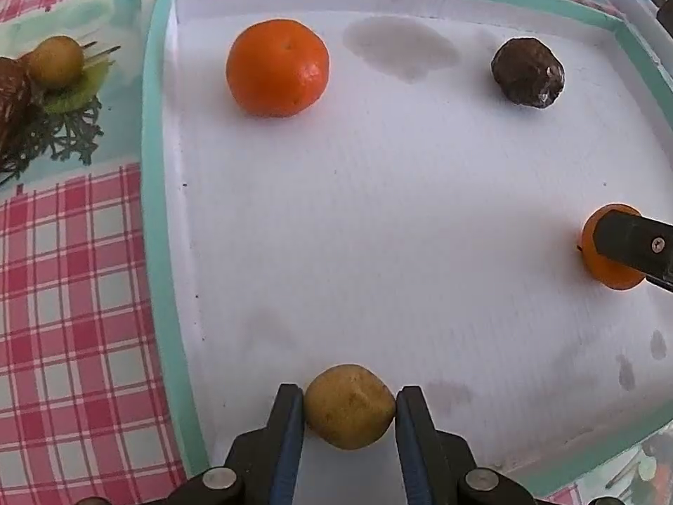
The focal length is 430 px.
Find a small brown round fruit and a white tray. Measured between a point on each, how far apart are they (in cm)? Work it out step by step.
Small brown round fruit: pixel (348, 406), depth ~ 11.5 cm
White tray: pixel (407, 182), depth ~ 16.4 cm
Gap in the image plane ~ 7.7 cm
Depth gap = 16.4 - 11.5 = 4.9 cm
Total distance = sqrt(gap in the image plane**2 + depth gap**2) = sqrt(7.7**2 + 4.9**2) = 9.1 cm
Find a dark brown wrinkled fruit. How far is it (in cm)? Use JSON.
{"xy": [529, 73], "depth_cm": 16.9}
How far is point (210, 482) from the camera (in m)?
0.075
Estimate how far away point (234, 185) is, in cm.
14.9
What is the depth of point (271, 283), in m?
0.141
